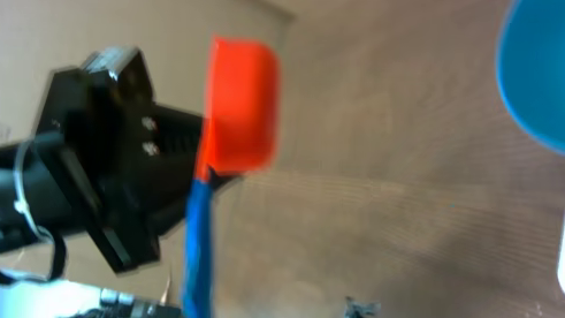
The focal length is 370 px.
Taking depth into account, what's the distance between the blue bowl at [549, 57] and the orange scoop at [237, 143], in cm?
22.4

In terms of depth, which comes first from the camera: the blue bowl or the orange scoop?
orange scoop

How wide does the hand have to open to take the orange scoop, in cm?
3.2

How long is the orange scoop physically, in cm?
5.8

